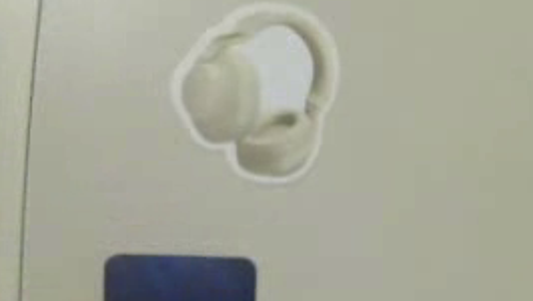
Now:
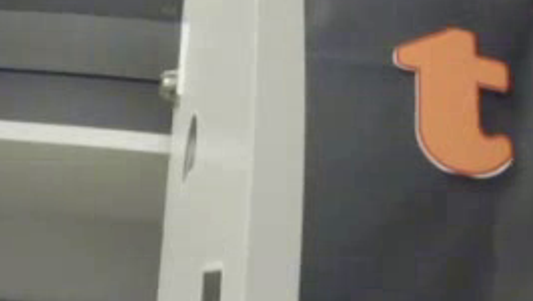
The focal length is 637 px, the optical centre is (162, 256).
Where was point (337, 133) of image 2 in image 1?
hidden
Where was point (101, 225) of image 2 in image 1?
hidden
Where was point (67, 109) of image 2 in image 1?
out of view
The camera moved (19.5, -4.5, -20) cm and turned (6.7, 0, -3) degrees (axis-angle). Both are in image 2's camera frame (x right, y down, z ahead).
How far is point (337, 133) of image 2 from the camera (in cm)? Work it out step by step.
Same point in image 1: hidden, so can't triangulate
Depth ≈ 82.2 cm
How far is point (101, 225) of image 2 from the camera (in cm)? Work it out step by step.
Same point in image 1: hidden, so can't triangulate
Depth ≈ 69.8 cm
